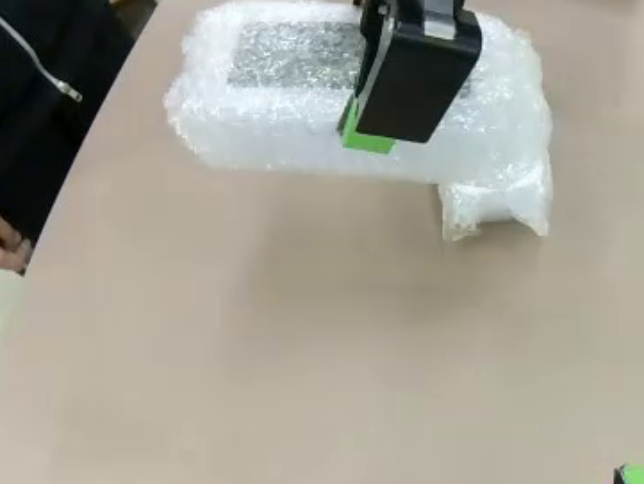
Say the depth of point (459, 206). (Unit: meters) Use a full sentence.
The distance from the camera to point (459, 206) is 0.449 metres.
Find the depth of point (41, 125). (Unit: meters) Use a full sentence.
The depth of point (41, 125) is 0.684 metres.
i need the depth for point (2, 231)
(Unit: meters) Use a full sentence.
Point (2, 231) appears at a camera distance of 0.701 metres.
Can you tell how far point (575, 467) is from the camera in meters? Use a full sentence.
The distance from the camera to point (575, 467) comes out to 0.411 metres.
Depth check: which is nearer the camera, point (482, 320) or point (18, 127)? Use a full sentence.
Of point (482, 320) and point (18, 127), the shallower in depth is point (482, 320).
